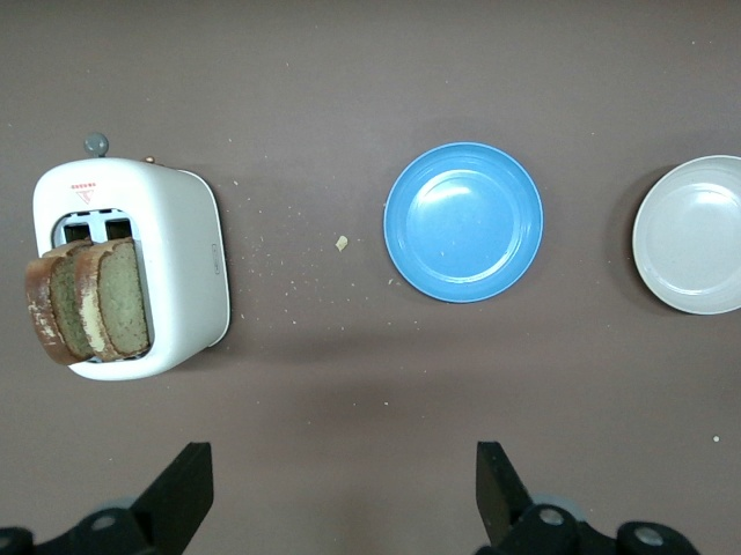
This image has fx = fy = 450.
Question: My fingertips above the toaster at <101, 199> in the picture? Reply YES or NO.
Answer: NO.

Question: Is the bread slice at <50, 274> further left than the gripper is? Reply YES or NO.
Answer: YES

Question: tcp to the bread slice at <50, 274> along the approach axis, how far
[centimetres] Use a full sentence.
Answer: For the fingertips to be even with the bread slice at <50, 274>, the arm must advance 21.6 centimetres.

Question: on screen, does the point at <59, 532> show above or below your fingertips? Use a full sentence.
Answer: In the photo, the point at <59, 532> is below the fingertips.

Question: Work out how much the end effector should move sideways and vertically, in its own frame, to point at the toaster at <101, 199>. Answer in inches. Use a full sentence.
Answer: To center the toaster at <101, 199> on the tool axis, the gripper moves 10.0 inches to the left and 4.7 inches up.

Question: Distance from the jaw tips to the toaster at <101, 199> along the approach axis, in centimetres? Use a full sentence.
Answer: The remaining forward travel before the fingers are even with the toaster at <101, 199> is 27.5 centimetres.

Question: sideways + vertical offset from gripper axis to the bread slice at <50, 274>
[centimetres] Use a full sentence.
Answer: The in-plane displacement from the gripper axis to the bread slice at <50, 274> amounts to 26.4 centimetres to the left and 5.0 centimetres up.

